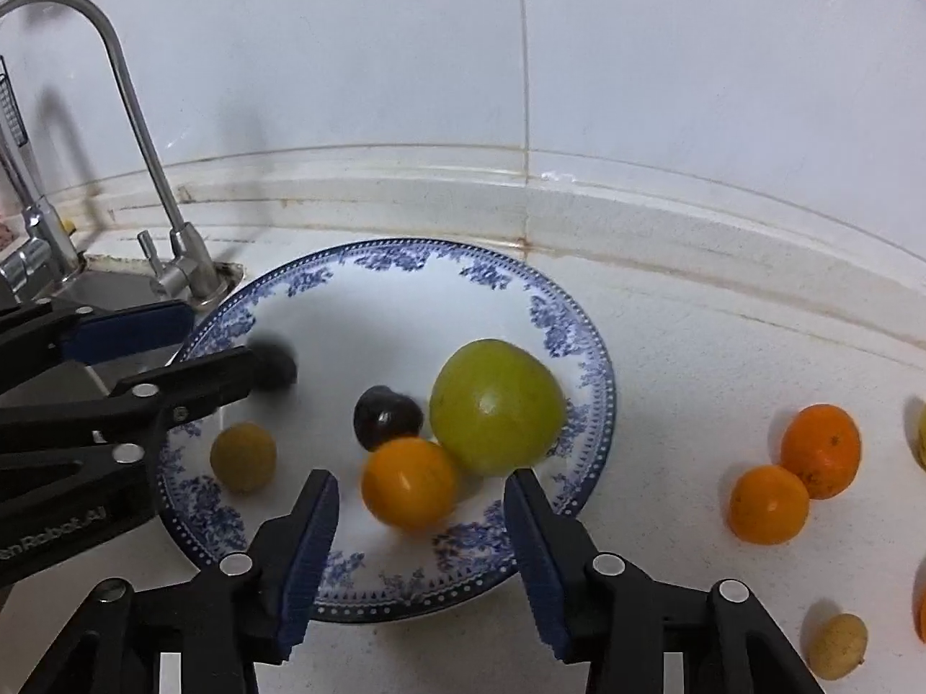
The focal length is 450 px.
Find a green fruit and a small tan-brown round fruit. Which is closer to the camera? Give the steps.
Green fruit: at (496, 403), depth ~ 14.1 cm
Small tan-brown round fruit: at (243, 455), depth ~ 16.3 cm
Comparison: 14.1 < 16.3
Closer: green fruit
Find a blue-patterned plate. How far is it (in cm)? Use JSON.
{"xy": [380, 312], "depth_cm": 23.9}
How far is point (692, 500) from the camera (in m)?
0.15
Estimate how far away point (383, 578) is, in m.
0.13
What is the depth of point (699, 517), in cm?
14.2
